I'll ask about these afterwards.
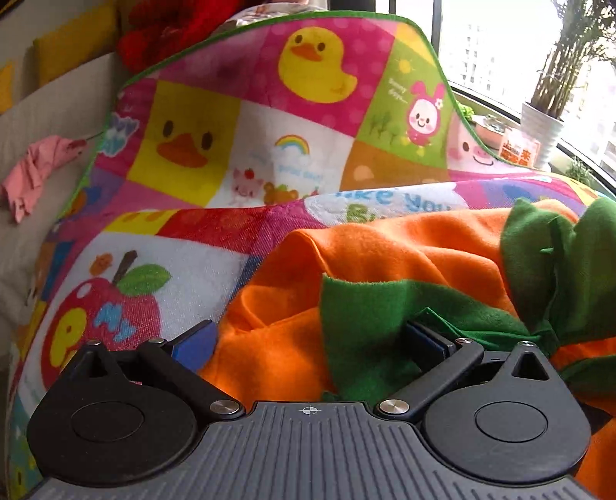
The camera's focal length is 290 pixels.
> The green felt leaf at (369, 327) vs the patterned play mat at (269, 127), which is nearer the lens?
green felt leaf
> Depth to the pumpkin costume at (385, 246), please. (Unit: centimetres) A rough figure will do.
14
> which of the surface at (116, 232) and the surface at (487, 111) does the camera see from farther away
surface at (487, 111)
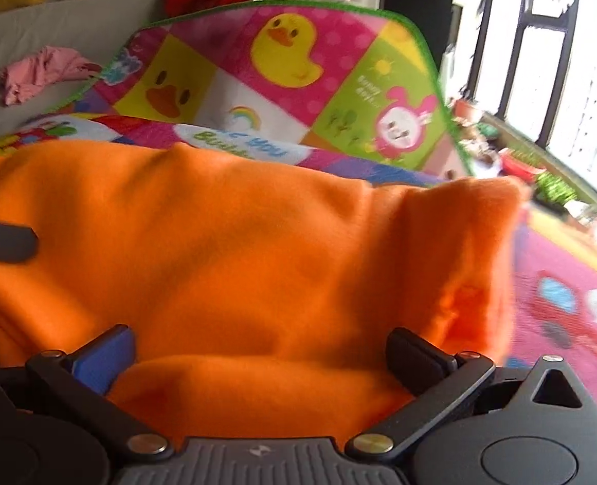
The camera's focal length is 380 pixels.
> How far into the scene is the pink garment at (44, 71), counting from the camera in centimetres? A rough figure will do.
80
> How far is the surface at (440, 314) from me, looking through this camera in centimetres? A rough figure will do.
12
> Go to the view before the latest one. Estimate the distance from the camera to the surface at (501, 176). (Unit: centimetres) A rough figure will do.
44
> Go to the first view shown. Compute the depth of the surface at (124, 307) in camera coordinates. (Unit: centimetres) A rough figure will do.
17
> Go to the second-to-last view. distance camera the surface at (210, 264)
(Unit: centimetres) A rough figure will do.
20
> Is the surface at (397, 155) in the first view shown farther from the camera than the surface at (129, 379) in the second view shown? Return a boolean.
true
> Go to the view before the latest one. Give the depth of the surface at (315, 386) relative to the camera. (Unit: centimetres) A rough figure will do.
12
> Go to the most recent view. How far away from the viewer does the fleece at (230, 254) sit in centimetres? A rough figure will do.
15
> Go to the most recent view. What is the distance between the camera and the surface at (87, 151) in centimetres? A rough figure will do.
19
